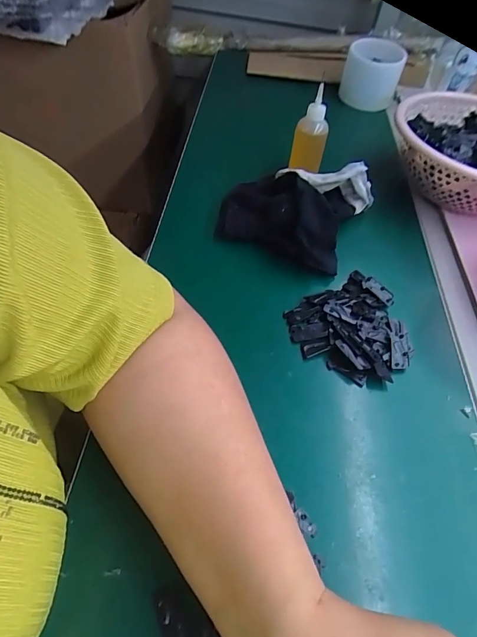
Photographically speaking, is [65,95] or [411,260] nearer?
[411,260]

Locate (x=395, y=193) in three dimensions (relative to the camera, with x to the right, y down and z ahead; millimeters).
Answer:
(193, -154, 490)

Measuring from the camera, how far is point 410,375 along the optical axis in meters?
0.343

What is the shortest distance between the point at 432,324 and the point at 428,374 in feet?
0.189

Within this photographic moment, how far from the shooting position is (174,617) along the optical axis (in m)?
0.230

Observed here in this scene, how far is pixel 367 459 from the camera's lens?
295 millimetres

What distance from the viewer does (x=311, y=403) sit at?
322mm

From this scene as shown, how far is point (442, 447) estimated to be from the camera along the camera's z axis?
0.306 m

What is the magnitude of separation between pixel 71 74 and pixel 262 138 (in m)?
0.382

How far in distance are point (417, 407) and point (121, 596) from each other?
0.252m

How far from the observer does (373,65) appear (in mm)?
571

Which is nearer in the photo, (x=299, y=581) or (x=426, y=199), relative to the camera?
(x=299, y=581)

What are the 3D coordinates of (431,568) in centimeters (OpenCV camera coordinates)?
(12.5, 16.1, 25.7)

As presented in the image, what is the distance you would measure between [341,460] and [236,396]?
0.352ft

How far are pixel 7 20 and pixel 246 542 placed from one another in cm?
74.8

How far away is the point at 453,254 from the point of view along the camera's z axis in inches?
17.50

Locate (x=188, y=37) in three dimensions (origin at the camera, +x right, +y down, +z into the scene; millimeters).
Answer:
(-89, -497, 705)

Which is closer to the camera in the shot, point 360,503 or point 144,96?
point 360,503

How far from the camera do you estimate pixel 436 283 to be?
0.415 metres

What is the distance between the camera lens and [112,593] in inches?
9.38

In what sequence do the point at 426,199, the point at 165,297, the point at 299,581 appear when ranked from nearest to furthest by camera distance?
the point at 299,581, the point at 165,297, the point at 426,199

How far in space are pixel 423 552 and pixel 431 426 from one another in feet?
0.305

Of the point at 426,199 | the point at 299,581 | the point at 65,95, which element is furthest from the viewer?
the point at 65,95
